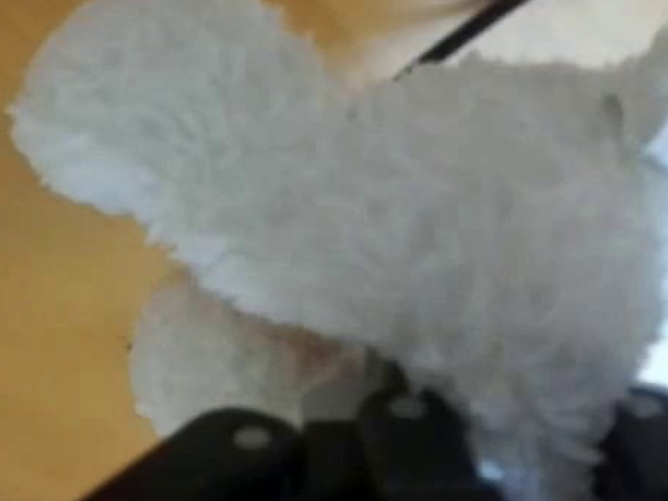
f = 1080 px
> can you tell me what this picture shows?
a blurry close-up of a fluffy white plush-looking thing right by a black gripper, with an orange-tan surface behind it.
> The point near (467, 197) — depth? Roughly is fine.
14 centimeters.
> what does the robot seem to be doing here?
handling a soft plush item
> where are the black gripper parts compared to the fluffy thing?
below it, at the bottom edge
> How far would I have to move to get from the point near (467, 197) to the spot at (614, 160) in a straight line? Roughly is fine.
2 centimeters.
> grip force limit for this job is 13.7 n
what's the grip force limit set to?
13.7 n
